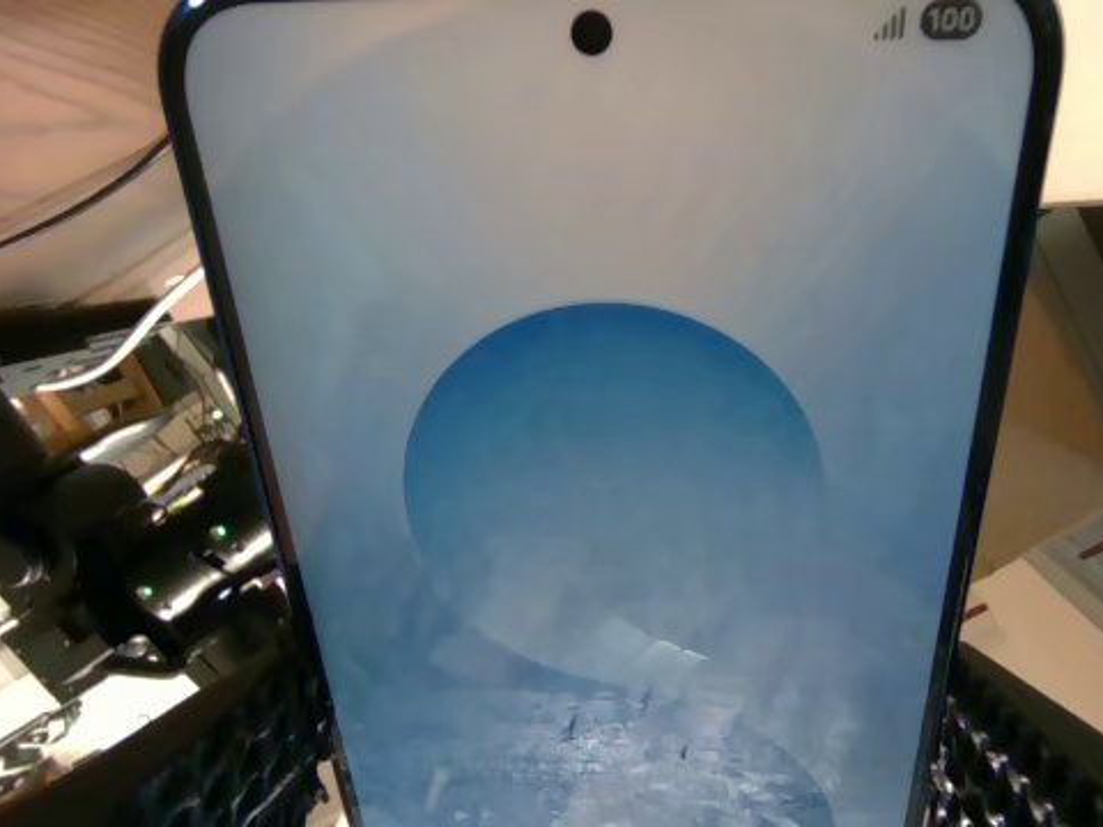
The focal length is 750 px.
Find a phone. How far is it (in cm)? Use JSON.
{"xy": [614, 233], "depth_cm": 7.0}
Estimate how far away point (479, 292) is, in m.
0.072
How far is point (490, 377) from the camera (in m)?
0.076
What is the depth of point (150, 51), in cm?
29.8
